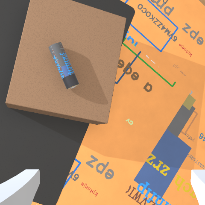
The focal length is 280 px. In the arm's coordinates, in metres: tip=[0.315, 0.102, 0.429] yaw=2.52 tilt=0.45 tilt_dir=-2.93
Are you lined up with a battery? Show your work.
Battery: pixel (63, 65)
Going straight down, the gripper lands at: (48, 145)
Gap right in the picture ≈ 0.010 m
Gap up in the picture ≈ 0.123 m
Picture right, in the arm's axes = (cos(yaw), sin(yaw)) = (cos(2.52), sin(2.52)) = (-0.813, 0.582)
Picture up, in the arm's axes = (-sin(yaw), cos(yaw)) = (-0.582, -0.813)
Move = gap right × picture right + gap up × picture up = 0.010 × (-0.813, 0.582) + 0.123 × (-0.582, -0.813) = (-0.080, -0.094) m
New position = tip + move = (0.315, 0.102) + (-0.080, -0.094) = (0.235, 0.008) m
Distance to move = √((-0.080)² + (-0.094)²) = 0.123 m
Lined up (within 0.02 m)? 0.123 ≥ 0.02, so no
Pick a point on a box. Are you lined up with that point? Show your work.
Box: pixel (84, 52)
Going straight down, the gripper lands at: (48, 145)
Gap right in the picture ≈ 0.045 m
Gap up in the picture ≈ 0.152 m
Picture right, in the arm's axes = (cos(yaw), sin(yaw)) = (cos(2.52), sin(2.52)) = (-0.813, 0.582)
Picture up, in the arm's axes = (-sin(yaw), cos(yaw)) = (-0.582, -0.813)
Move = gap right × picture right + gap up × picture up = 0.045 × (-0.813, 0.582) + 0.152 × (-0.582, -0.813) = (-0.125, -0.097) m
New position = tip + move = (0.315, 0.102) + (-0.125, -0.097) = (0.190, 0.005) m
Distance to move = √((-0.125)² + (-0.097)²) = 0.158 m
Lined up (within 0.02 m)? 0.158 ≥ 0.02, so no
